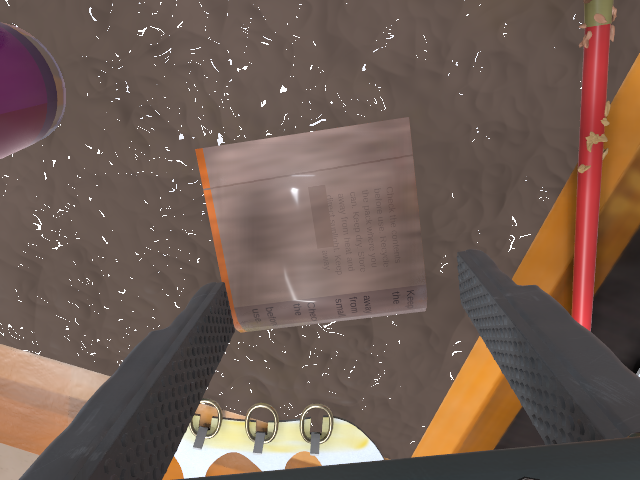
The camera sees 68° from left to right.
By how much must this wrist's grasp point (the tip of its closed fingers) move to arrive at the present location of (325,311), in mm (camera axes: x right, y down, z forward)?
(-7, 14, 36)

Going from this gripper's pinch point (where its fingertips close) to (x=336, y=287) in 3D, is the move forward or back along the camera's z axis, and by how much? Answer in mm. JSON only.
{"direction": "forward", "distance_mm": 29}

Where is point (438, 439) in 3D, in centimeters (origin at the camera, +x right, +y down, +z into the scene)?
(7.1, 11.9, 28.6)

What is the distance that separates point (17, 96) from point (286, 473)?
174 mm

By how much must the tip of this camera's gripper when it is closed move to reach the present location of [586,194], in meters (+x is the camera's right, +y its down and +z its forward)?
(0.112, -0.044, 0.012)

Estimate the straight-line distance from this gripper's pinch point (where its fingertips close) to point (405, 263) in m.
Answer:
0.042

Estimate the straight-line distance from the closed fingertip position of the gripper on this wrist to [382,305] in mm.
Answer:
41

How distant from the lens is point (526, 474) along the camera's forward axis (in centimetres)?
6.7

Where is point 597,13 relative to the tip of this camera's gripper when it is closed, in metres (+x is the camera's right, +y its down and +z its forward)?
(0.101, -0.113, -0.016)

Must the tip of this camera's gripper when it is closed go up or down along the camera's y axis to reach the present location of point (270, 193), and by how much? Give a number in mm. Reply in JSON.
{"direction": "up", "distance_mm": 45}

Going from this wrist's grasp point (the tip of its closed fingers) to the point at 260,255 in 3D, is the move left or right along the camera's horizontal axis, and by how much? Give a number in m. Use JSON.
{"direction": "left", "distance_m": 0.039}

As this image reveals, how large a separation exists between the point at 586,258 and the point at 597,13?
0.354 ft

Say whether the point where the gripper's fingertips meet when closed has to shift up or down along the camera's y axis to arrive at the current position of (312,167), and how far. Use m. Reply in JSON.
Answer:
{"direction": "up", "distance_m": 0.057}

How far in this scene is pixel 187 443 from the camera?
0.292 metres

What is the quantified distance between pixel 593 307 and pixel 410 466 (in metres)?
0.221

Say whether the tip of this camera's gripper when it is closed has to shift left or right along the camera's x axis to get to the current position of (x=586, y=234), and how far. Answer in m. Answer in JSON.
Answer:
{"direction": "right", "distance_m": 0.116}

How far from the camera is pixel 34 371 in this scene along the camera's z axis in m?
0.277

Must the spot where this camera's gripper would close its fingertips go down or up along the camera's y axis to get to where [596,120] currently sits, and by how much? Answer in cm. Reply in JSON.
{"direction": "up", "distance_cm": 7.4}

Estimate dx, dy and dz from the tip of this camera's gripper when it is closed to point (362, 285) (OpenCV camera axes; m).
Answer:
(0.011, 0.000, 0.028)

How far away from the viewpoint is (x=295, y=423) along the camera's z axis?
0.929 ft
